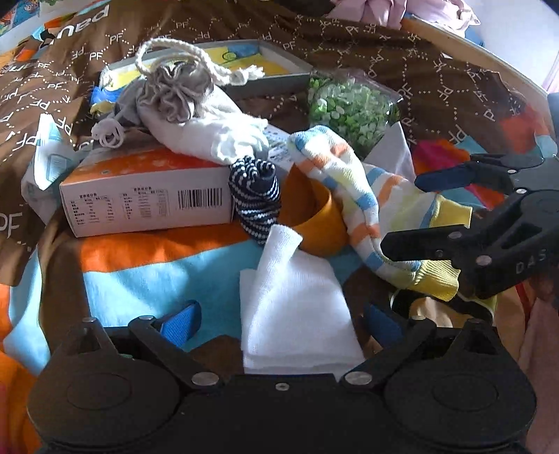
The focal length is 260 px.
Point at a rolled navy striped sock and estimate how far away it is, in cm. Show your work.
Pixel: (256, 198)
Endpoints: (234, 205), (280, 195)
Size in the image = sqrt((280 - 234)**2 + (205 - 195)**2) = 47 px
Actual size ~ 3.1 cm
Distance = focal length * actual size / size in the image = 260 * 3.1 / 47 = 17.1 cm
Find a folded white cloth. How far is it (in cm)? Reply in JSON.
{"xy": [296, 314], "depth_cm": 13.2}
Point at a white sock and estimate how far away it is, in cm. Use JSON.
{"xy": [216, 129], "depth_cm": 13.8}
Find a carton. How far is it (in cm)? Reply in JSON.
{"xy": [146, 188], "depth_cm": 15.2}
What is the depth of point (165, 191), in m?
0.158
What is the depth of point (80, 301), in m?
0.113
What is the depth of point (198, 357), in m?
0.124
